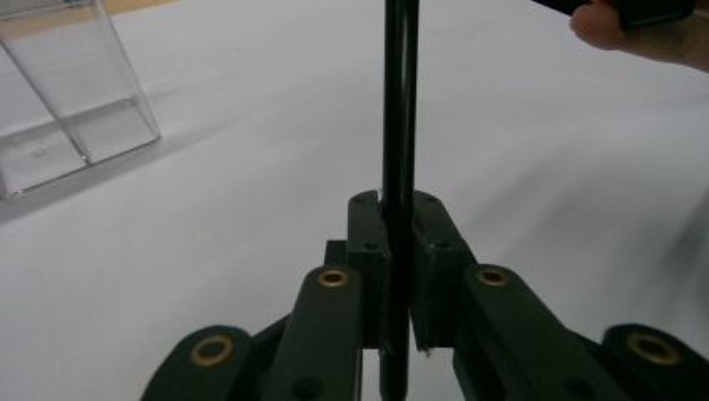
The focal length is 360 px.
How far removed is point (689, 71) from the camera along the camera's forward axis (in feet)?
1.06

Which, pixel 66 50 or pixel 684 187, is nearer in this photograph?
pixel 66 50

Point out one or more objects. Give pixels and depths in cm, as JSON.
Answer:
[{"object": "slim black-handled makeup brush", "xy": [398, 109], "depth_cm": 7.2}]

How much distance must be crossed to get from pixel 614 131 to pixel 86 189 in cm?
34.7

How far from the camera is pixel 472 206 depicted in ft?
0.69

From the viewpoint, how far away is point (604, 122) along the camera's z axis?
10.51 inches

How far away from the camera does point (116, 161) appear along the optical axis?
0.22 m

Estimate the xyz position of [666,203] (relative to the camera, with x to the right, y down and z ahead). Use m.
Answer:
(0.188, 0.001, 0.217)

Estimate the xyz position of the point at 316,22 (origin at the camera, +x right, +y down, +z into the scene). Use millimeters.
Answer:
(-37, -172, 349)

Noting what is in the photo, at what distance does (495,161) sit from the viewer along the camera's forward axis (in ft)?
0.77

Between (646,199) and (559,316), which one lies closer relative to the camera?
(559,316)

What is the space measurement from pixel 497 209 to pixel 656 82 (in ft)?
0.74

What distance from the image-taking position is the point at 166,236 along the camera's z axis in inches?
7.29

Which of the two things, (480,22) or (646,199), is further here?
(480,22)

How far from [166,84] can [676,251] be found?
34.4cm

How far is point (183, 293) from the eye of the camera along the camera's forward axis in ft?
0.55

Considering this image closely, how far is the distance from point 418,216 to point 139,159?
0.661ft

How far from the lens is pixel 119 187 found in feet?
0.67
